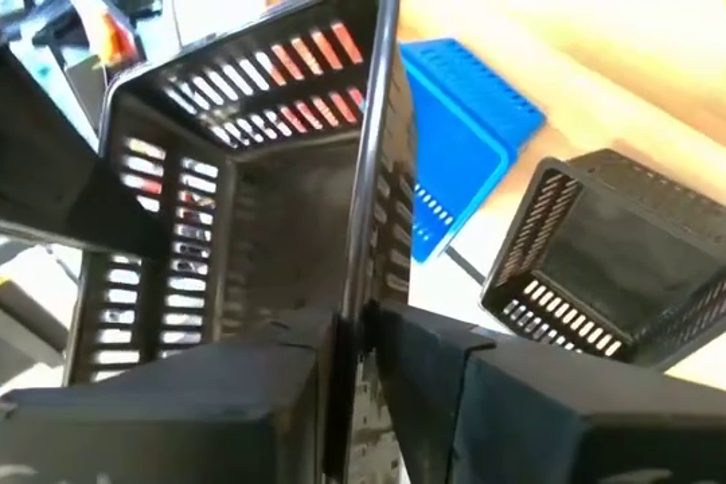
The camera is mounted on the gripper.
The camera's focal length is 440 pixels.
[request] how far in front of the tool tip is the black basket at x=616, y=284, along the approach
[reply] Looks like 21.2 centimetres.
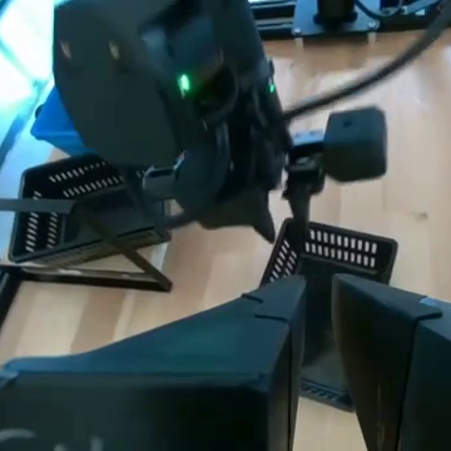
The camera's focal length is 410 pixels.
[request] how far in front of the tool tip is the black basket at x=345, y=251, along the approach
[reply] Looks like 27.1 centimetres.
